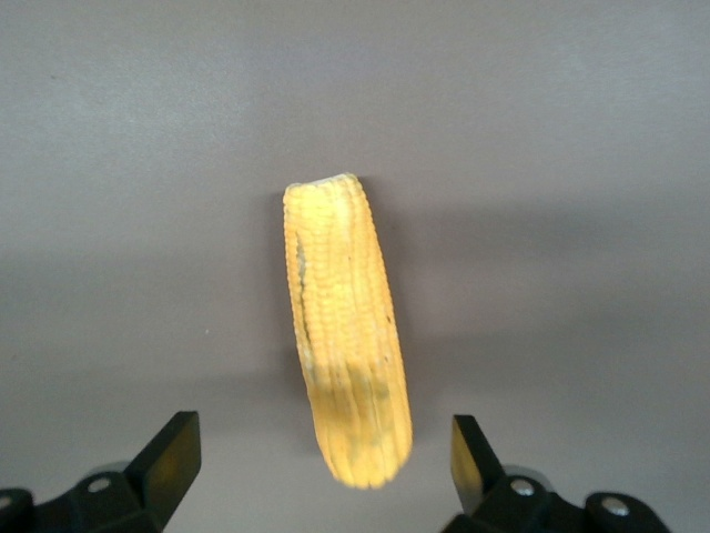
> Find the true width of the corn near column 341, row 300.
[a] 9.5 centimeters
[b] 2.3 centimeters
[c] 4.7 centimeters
c
